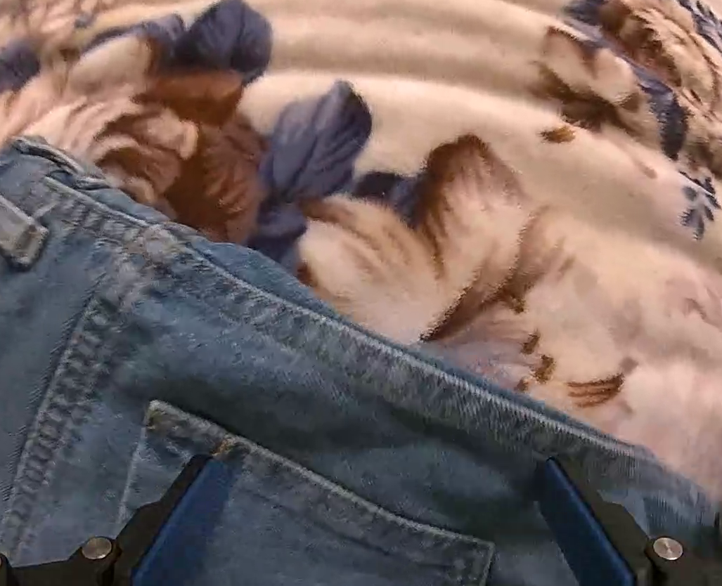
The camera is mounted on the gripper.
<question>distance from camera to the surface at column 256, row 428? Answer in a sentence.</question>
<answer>Seen from the camera, the surface at column 256, row 428 lies at a depth of 0.109 metres.</answer>
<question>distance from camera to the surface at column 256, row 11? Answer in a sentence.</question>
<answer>Seen from the camera, the surface at column 256, row 11 lies at a depth of 0.141 metres.</answer>
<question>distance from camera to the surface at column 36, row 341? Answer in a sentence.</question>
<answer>Seen from the camera, the surface at column 36, row 341 lies at a depth of 0.104 metres.</answer>
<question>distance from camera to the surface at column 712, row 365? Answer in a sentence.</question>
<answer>Seen from the camera, the surface at column 712, row 365 lies at a depth of 0.151 metres.</answer>
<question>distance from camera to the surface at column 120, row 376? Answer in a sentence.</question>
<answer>Seen from the camera, the surface at column 120, row 376 lies at a depth of 0.107 metres.</answer>
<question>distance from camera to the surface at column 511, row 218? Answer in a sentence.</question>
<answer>Seen from the camera, the surface at column 511, row 218 lies at a depth of 0.143 metres.</answer>
